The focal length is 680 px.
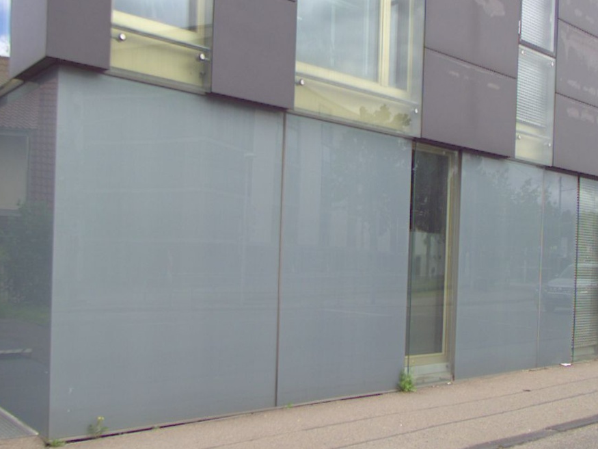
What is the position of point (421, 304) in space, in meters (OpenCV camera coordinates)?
(1.55, 0.98, 8.61)

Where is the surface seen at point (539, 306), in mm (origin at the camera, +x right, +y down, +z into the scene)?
(3615, 1190, 10196)

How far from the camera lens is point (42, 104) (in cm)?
591

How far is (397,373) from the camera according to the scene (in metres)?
8.13

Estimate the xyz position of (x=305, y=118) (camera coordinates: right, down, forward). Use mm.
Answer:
(62, -1083, 7287)

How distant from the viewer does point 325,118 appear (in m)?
7.50

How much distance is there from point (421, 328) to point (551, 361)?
2.98m

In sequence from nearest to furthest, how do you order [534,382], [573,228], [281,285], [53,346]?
[53,346]
[281,285]
[534,382]
[573,228]

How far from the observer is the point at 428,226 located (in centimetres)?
1024

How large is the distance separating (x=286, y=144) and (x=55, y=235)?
2.63m

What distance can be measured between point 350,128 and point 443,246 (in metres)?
2.25

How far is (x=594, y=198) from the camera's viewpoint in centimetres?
1139

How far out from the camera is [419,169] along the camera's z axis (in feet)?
28.1

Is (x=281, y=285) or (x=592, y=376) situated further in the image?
(x=592, y=376)

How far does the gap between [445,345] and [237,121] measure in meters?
4.27

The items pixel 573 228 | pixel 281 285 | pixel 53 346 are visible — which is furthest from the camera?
pixel 573 228

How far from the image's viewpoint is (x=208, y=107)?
653 cm

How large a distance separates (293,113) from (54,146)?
258 centimetres

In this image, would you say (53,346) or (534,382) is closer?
(53,346)

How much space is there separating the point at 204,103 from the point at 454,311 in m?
4.49

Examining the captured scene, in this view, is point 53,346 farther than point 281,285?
No

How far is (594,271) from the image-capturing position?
447 inches

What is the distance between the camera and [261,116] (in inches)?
274
